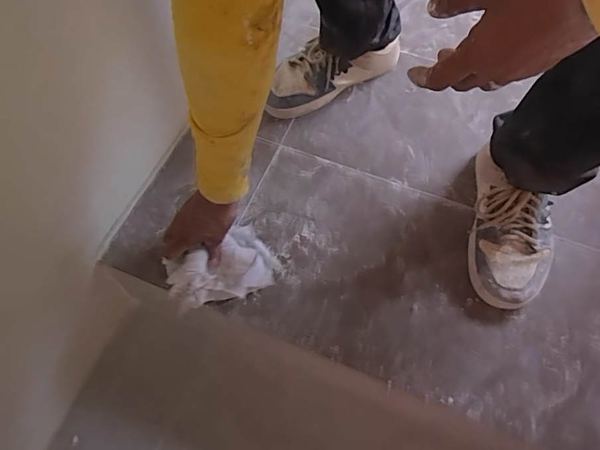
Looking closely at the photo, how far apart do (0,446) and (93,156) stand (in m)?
0.49

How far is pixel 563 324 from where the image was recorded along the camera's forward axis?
602mm

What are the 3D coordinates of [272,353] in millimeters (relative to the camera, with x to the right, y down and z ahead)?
(-45, 210, 686)

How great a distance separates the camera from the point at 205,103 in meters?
0.39

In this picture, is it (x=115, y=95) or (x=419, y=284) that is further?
(x=419, y=284)

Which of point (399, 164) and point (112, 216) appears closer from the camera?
point (112, 216)

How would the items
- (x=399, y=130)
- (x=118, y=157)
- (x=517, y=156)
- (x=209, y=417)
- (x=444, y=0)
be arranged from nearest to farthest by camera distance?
(x=444, y=0) → (x=517, y=156) → (x=118, y=157) → (x=209, y=417) → (x=399, y=130)

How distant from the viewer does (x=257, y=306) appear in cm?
59.3

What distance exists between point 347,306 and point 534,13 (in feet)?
1.37

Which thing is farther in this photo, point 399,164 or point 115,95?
point 399,164

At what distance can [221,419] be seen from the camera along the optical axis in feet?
2.21

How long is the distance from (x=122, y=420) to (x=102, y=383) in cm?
7.1

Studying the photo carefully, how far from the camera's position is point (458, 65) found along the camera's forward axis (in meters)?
0.33

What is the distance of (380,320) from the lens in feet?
1.94

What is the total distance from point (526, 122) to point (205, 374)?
1.962ft

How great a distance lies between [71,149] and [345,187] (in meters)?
0.40

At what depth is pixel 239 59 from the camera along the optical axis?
1.158 ft

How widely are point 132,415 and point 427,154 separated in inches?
26.16

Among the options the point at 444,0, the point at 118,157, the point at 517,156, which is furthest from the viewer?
the point at 118,157

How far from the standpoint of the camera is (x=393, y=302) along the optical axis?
1.988 feet

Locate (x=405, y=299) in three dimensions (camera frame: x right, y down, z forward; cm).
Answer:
(15.2, 10.7, 60.9)

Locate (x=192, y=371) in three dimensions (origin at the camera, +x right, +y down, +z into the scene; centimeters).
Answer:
(-18.6, 25.2, 71.8)

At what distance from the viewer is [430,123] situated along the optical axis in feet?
2.53
